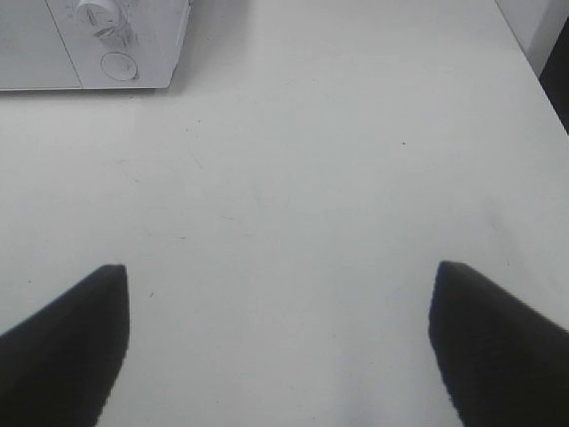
In camera coordinates, the microwave has a depth of 463 millimetres.
The round button at column 118, row 65 measures 36 millimetres across.
From the viewpoint of this photo, the round button at column 118, row 65 is 501 millimetres away.
